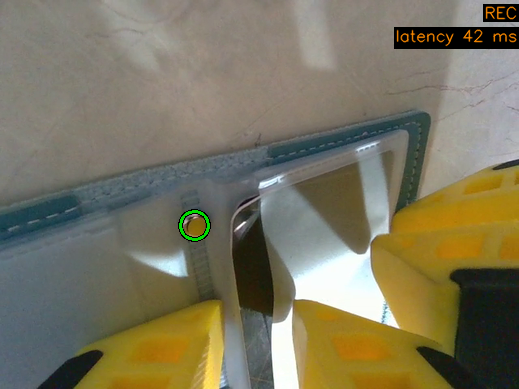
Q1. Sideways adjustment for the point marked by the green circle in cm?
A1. 1.5 cm left

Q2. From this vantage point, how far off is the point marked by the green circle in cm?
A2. roughly 7.3 cm

